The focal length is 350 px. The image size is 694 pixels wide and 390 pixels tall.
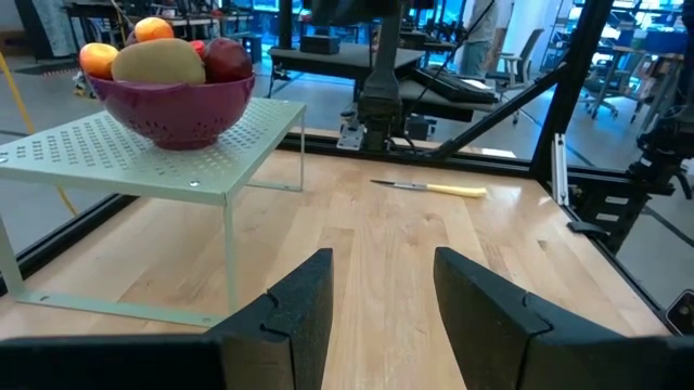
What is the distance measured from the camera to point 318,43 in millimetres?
1204

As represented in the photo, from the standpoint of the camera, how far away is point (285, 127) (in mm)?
454

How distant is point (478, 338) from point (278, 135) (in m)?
0.379

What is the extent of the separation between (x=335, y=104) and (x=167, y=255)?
3143 millimetres

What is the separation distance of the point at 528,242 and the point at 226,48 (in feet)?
1.614

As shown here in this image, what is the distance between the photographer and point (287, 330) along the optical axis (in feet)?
0.197

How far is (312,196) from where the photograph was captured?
2.001 ft

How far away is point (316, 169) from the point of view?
2.323 feet

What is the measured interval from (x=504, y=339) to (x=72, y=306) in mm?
436

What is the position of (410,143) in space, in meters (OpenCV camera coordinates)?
(0.142, -0.129, 0.822)

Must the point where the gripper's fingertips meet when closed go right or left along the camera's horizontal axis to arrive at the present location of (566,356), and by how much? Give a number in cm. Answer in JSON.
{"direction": "right", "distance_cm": 2.1}

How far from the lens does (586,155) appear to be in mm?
3150

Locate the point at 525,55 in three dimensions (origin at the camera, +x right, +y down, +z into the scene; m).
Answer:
(2.128, -1.731, 4.217)

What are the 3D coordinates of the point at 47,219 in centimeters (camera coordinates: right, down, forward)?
(-159.0, 11.0, 182.3)

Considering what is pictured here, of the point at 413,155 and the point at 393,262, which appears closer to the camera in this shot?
the point at 393,262

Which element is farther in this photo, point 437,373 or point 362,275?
point 362,275

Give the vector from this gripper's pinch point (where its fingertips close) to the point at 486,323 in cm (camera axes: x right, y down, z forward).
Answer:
(1.8, 0.7, -3.7)

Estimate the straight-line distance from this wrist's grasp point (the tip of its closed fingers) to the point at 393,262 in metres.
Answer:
0.368

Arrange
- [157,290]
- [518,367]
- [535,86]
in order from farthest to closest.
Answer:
[535,86] > [157,290] > [518,367]

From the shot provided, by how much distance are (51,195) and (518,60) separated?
465.7cm

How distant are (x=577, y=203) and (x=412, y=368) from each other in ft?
2.122

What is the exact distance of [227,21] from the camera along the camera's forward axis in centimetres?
445.9

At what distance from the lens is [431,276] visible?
0.447 m

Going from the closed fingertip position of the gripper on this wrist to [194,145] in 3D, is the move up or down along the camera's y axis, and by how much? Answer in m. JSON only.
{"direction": "up", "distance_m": 0.072}

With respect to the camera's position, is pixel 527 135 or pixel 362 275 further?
pixel 527 135

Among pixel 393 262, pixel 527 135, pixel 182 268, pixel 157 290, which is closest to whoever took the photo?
pixel 157 290

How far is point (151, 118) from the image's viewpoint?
11.65 inches
